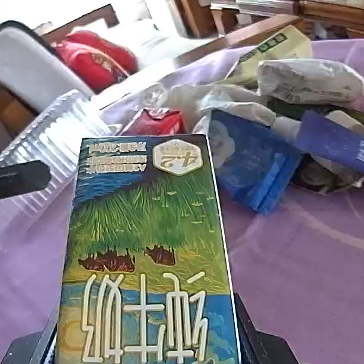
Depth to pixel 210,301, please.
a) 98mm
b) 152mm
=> a) 98mm
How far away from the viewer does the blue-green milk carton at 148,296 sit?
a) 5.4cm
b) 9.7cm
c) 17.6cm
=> b) 9.7cm
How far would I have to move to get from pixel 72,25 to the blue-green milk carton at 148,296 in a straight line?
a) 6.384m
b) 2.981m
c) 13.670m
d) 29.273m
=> b) 2.981m
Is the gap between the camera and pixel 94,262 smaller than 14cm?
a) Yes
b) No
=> a) Yes
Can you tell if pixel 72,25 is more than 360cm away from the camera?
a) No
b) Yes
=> a) No
